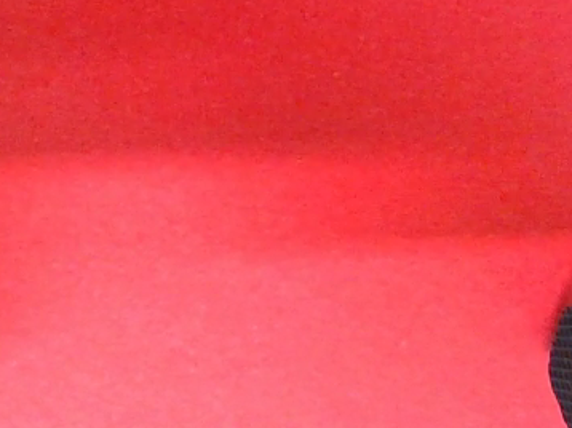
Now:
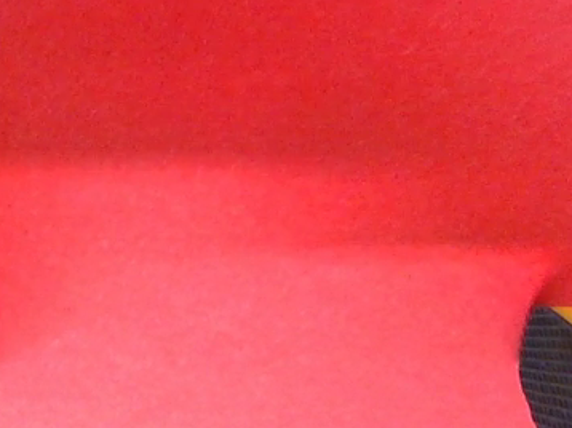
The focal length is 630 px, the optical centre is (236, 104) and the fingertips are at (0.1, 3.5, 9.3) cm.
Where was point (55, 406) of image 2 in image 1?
[33, 408]
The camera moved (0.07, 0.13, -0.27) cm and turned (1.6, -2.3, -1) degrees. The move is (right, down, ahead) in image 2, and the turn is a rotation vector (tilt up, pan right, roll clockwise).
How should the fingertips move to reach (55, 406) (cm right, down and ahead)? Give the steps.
Same point in image 1: (33, 408)
Lens distortion: small
With the camera's turn undone = (33, 408) rotated by (-1.6, 2.3, 1) degrees = (53, 423)
Shift in y = 423 - 406 = 17 px
Pixels from centre = 423 - 104 = 319 px
Depth = (focal length * move down - pixels from centre * move ahead) / shift = (630 * 0.13 - 319 * (-0.27)) / 17 = (81.9 - (-86.13)) / 17 = 168.03 / 17 = 9.9 cm
Right of the camera = (x - centre x) * depth / focal length = (55 - 236) * 9.9 / 630 = -2.8 cm
Down from the camera = (y - centre y) * depth / focal length = (406 - 104) * 9.9 / 630 = 4.7 cm
Offset = (right, down, depth) - fingertips = (-2.8, 4.7, 9.9) - (0.1, 3.5, 9.3) = (-2.9, 1.2, 0.6) cm
Would the fingertips close on that exact spot? maybe
